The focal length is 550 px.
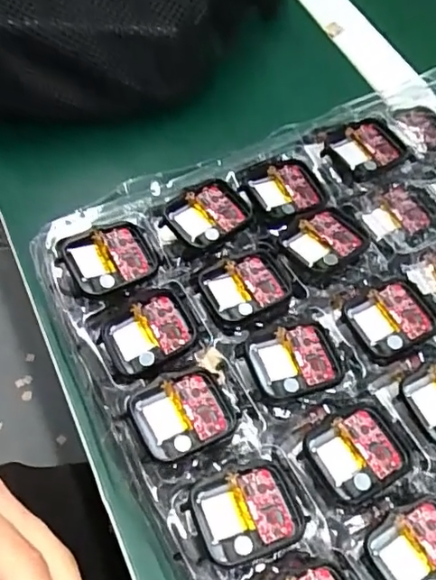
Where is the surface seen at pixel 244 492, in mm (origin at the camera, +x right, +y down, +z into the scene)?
(11, 88, 230)

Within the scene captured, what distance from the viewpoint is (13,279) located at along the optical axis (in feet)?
3.795

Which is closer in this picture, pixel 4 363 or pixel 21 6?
pixel 21 6

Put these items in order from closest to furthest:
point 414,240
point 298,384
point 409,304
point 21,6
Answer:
1. point 298,384
2. point 409,304
3. point 414,240
4. point 21,6

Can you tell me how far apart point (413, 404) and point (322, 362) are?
47 mm

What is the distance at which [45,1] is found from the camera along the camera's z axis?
35.4 centimetres

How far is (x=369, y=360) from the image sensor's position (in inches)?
10.48

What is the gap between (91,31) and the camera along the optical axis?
1.213 ft

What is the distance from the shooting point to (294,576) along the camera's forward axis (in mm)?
212

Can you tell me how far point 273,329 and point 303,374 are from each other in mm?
27

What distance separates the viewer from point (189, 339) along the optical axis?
0.268 metres

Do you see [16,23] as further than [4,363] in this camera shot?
No

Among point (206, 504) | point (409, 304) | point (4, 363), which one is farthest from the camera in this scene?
point (4, 363)

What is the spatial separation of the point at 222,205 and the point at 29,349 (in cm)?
88.1

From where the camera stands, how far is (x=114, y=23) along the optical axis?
0.371m

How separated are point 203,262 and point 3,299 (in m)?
0.961

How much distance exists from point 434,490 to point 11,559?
0.572 feet

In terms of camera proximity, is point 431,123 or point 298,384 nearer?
point 298,384

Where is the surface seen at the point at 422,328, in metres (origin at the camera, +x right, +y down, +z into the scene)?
(0.104, 0.020, 0.277)

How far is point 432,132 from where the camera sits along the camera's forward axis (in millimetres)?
359

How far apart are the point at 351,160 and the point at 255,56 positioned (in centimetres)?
16.6

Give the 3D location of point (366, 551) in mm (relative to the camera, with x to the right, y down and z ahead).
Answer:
(63, 110, 222)

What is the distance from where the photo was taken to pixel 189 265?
0.984 ft
